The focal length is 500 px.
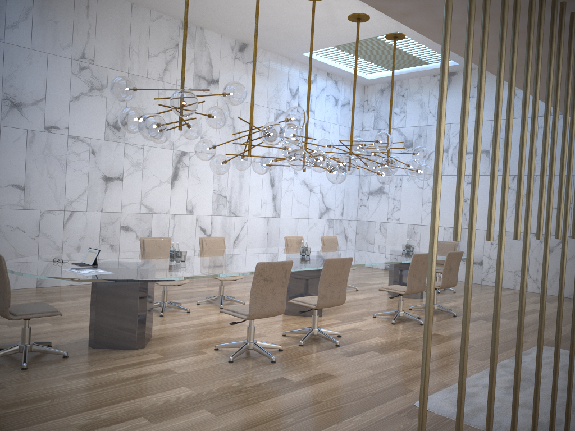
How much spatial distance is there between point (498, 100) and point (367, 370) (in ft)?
12.1

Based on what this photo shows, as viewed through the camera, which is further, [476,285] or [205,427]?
[476,285]

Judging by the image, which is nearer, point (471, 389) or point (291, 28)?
point (471, 389)

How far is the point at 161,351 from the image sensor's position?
5033 millimetres

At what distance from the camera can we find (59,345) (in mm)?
5044

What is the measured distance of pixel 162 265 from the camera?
17.3ft

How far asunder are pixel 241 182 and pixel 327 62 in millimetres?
3665

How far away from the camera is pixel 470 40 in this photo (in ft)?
4.84

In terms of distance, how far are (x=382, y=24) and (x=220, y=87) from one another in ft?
11.3

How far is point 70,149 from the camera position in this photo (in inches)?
325

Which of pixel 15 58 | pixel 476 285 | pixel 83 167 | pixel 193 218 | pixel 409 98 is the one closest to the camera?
pixel 15 58

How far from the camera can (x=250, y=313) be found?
480cm

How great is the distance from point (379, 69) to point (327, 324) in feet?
26.4

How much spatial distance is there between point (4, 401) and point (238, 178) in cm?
758

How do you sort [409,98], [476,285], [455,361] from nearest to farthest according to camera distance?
1. [455,361]
2. [476,285]
3. [409,98]

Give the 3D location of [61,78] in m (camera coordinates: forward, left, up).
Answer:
(8.09, 3.67, 2.22)

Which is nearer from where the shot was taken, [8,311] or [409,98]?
[8,311]

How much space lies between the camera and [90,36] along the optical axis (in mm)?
8377

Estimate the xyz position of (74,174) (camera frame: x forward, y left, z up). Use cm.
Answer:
(832, 356, 68)

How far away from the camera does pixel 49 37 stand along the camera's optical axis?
792 centimetres

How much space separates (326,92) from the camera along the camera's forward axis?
1271 cm

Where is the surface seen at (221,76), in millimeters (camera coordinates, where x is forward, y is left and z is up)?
(10353, 1372, 2889)

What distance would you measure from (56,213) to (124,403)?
531cm
